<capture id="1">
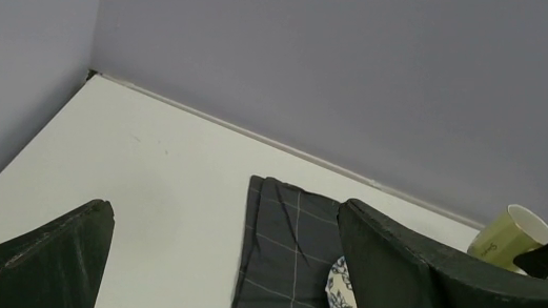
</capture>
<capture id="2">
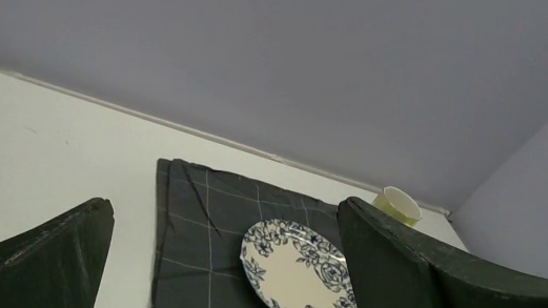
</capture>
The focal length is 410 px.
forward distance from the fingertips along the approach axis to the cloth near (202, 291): 122 mm
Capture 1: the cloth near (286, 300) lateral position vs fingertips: Right by 65 mm
